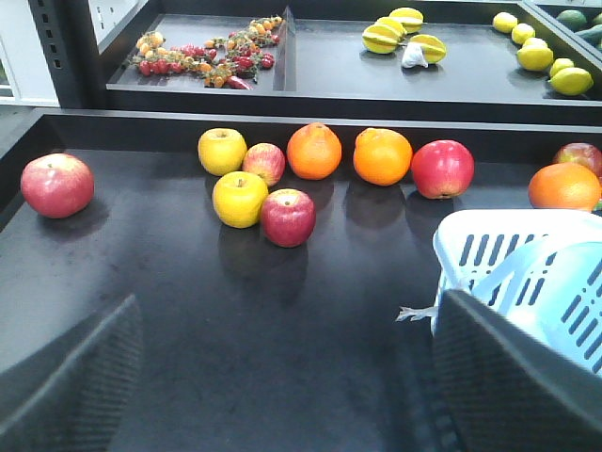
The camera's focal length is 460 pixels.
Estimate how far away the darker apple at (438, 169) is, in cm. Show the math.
Real size ≈ 9.0 cm
Edges: (411, 169), (473, 169)
Size in pixels = 473 - 411 = 62 px
Distance = focal length × real size / size in pixels = 460 × 9.0 / 62 = 66.8 cm
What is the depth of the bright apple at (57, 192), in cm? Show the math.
Real size ≈ 8.9 cm
Edges: (57, 153), (57, 217)
Size in pixels = 217 - 153 = 64 px
Distance = focal length × real size / size in pixels = 460 × 8.9 / 64 = 64.0 cm
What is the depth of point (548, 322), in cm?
54.8
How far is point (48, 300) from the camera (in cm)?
55.7
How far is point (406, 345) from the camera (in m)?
0.526
